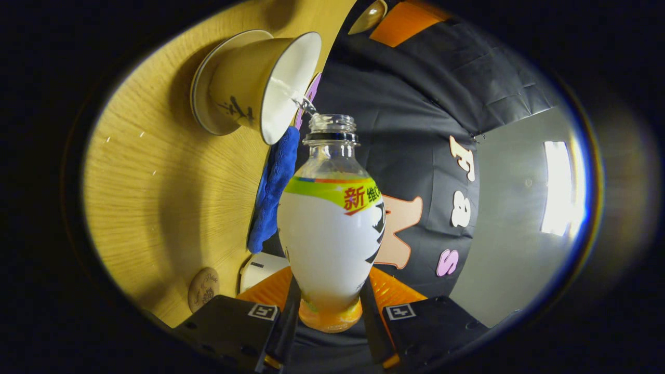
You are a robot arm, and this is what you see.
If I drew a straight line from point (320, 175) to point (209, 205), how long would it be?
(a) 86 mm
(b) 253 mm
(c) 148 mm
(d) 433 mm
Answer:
(c)
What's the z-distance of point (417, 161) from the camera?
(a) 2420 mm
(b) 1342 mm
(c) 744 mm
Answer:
(c)
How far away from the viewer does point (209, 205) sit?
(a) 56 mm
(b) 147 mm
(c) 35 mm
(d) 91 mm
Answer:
(b)
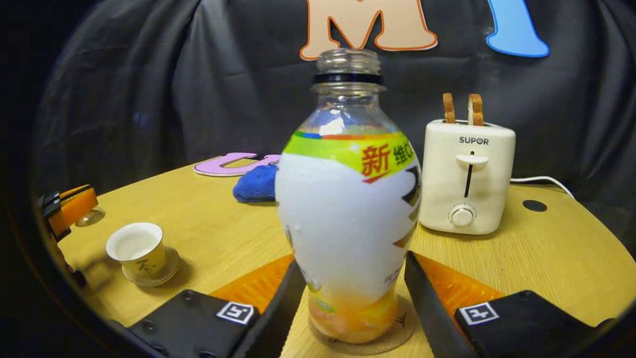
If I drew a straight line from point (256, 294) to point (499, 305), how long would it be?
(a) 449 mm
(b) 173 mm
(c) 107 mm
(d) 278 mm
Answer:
(c)
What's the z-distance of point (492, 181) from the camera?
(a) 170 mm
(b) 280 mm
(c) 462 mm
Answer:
(a)
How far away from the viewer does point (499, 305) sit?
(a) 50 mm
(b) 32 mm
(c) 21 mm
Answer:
(a)
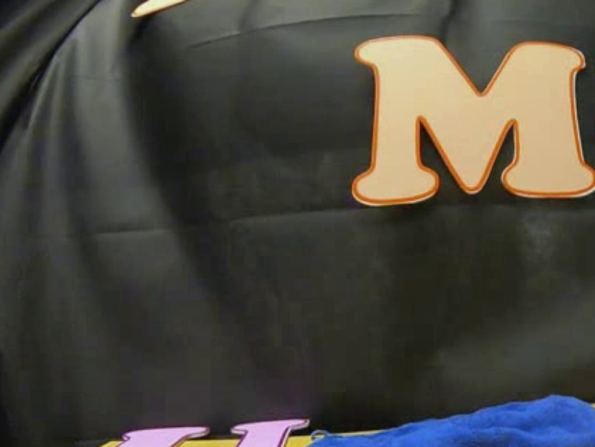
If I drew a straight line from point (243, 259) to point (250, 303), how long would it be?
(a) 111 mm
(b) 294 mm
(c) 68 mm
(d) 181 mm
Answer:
(c)
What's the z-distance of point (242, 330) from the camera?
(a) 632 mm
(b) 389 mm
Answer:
(a)
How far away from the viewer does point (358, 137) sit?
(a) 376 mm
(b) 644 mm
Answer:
(b)
